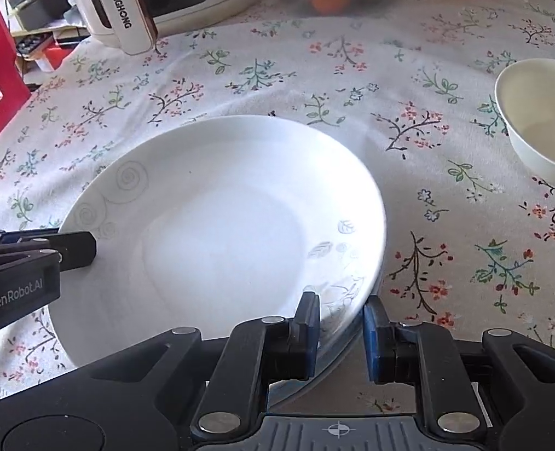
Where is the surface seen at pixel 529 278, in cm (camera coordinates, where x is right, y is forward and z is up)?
(13.7, 19.4, -3.1)

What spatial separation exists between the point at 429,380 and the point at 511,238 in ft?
0.58

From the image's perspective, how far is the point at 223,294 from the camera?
0.596ft

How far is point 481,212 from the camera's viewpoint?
22.2 cm

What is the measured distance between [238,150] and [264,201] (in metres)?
0.03

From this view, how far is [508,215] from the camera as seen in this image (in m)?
0.22

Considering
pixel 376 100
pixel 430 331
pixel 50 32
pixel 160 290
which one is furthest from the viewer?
pixel 50 32

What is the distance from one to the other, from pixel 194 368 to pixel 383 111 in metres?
0.24

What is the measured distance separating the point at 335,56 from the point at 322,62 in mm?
12

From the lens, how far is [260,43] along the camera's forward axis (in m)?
0.35

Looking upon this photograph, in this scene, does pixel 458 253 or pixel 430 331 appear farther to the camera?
pixel 458 253

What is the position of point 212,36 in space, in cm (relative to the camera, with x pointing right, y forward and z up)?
(-6.8, 36.4, 18.0)

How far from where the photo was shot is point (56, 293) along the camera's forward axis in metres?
0.14

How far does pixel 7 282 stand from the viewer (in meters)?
0.11

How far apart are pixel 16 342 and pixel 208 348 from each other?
0.23 m

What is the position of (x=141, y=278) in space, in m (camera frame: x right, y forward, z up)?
(-0.067, 0.192, -0.026)

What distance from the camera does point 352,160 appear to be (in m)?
0.17

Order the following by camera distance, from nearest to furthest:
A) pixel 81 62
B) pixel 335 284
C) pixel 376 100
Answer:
1. pixel 335 284
2. pixel 376 100
3. pixel 81 62

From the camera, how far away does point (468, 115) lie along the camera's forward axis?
0.873 ft

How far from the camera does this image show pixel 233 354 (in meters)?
0.08

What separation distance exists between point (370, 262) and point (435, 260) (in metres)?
0.09

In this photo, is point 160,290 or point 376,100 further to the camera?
point 376,100

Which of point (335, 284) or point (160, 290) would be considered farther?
point (160, 290)
